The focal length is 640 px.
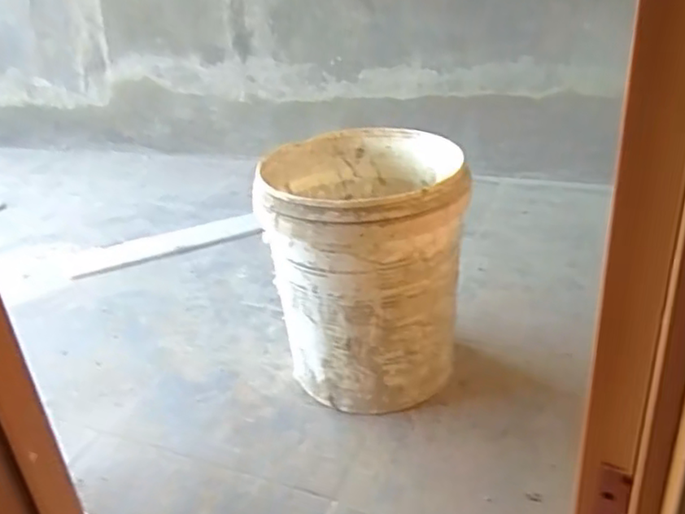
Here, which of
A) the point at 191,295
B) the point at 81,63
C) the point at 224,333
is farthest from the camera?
the point at 81,63

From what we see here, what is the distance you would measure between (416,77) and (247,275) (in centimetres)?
76.0

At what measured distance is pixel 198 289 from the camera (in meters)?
1.42

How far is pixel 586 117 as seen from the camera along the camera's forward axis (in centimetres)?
165.7

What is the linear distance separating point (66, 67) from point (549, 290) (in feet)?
5.99

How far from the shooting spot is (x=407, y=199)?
0.83 meters

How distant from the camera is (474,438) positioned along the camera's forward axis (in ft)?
3.12

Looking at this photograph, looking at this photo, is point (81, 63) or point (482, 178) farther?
point (81, 63)

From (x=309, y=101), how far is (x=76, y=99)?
90.5 cm

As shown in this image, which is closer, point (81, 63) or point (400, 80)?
point (400, 80)

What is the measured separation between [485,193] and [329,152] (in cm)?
70.5

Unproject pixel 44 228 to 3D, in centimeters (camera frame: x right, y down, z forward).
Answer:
(-86.1, -8.1, 185.5)

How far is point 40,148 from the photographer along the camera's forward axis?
2.43m

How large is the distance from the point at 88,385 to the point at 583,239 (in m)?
1.08

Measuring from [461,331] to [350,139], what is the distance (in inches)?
16.63

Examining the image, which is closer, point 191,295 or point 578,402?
point 578,402

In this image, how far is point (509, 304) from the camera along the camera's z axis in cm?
126.2

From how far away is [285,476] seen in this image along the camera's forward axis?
0.91 meters

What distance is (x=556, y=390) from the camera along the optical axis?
103.7 centimetres

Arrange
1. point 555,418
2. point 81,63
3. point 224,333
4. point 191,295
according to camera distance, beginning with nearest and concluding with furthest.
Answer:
point 555,418 → point 224,333 → point 191,295 → point 81,63

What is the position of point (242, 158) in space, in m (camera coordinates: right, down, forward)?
(-0.334, -0.328, 2.153)

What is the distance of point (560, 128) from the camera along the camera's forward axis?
5.562 ft

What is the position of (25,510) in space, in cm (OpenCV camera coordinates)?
(-35.9, 28.7, 72.8)
